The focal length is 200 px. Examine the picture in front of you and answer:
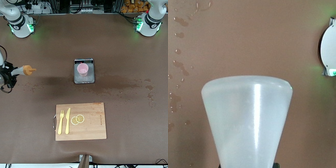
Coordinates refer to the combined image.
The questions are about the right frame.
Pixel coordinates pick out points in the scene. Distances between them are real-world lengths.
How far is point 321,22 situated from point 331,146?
481 mm

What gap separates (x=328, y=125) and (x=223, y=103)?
711 mm

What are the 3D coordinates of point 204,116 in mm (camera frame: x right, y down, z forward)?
(-106, 73, 448)

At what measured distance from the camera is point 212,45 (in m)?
0.44

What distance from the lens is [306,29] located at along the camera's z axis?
0.59m

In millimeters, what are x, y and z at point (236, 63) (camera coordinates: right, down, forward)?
(-35, -48, 476)

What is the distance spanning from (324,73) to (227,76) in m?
0.36

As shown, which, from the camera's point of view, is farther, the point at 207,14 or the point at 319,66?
the point at 319,66

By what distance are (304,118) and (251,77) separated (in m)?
0.57

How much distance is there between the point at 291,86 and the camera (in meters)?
0.59

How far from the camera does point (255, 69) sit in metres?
0.51

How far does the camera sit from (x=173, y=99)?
40.5 cm

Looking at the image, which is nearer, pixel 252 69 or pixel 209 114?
pixel 209 114

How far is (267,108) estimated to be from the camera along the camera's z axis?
115 mm

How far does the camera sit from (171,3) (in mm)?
382

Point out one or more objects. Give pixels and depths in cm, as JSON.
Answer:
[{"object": "whitish bottle", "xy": [249, 130], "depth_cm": 11.3}]

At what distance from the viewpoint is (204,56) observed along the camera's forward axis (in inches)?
16.94

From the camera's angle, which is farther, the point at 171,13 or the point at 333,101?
the point at 333,101
